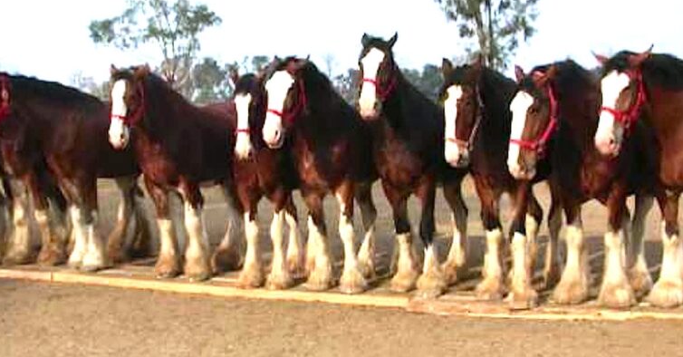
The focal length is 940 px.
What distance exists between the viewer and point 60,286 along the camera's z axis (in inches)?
427

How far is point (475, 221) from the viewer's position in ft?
54.6

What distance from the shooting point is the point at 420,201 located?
941cm

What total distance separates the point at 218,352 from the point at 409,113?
325 centimetres

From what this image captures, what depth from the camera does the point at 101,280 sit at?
10.9 metres

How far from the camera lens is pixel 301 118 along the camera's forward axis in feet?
30.8

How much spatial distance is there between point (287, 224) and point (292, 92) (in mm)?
3737

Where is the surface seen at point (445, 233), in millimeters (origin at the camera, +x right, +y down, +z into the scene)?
(1619, 855, 14658)

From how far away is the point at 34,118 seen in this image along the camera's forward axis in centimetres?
1126

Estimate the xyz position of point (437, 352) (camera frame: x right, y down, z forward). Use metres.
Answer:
(0.74, 1.33, 7.22)

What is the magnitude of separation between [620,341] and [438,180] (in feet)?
10.2

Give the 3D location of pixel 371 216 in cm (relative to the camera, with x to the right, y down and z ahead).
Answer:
(34, 42, 1059)

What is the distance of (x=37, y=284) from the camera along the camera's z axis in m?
11.1

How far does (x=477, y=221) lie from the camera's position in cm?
1663

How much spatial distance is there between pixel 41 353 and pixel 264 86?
3424 millimetres

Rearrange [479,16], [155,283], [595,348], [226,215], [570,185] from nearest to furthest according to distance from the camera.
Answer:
1. [595,348]
2. [570,185]
3. [155,283]
4. [226,215]
5. [479,16]

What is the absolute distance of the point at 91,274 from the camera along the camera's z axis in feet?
36.6

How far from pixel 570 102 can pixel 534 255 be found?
84.2 inches

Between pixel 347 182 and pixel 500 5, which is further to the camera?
pixel 500 5

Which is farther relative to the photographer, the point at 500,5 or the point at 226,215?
the point at 500,5

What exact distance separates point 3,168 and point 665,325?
8.22 metres

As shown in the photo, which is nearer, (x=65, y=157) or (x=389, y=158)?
(x=389, y=158)

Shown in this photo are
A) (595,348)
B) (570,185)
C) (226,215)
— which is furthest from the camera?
(226,215)
